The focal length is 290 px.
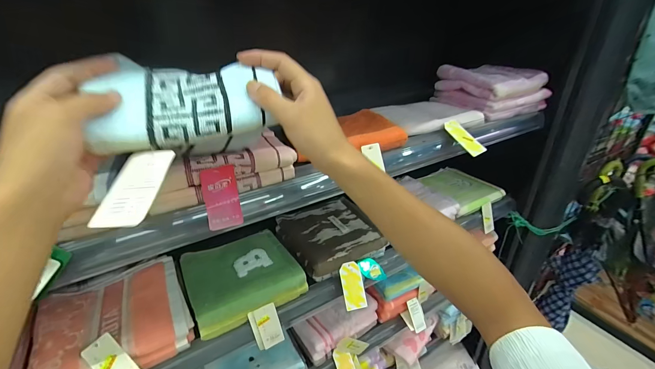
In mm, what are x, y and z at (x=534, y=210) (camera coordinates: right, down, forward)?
(588, 74, 832)

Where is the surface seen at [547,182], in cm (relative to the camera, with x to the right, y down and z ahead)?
(57.8, -0.6, 76.8)

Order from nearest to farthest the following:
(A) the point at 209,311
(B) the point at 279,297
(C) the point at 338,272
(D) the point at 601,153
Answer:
(A) the point at 209,311 < (B) the point at 279,297 < (C) the point at 338,272 < (D) the point at 601,153

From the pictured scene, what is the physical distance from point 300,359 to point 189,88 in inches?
24.24

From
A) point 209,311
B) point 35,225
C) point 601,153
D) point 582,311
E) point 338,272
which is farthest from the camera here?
point 582,311

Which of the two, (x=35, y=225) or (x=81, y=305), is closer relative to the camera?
(x=35, y=225)

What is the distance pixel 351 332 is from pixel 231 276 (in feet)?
1.134

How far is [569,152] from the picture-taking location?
712mm

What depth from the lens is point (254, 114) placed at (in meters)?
0.290

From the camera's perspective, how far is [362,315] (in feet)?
2.327

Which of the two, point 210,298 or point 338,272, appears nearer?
point 210,298

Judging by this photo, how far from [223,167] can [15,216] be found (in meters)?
0.186

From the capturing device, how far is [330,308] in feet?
2.355

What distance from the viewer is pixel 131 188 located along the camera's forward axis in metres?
0.233

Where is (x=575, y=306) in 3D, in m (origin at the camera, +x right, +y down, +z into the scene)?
(1.672, 0.820, 1.974)

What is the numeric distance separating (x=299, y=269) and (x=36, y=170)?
1.297 ft

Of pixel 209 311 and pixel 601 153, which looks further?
pixel 601 153

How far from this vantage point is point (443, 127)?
560 mm

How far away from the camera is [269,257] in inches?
21.84

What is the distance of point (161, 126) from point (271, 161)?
0.157 meters

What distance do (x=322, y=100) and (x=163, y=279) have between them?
1.389 ft

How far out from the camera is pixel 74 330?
41.9cm

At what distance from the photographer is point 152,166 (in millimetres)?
250
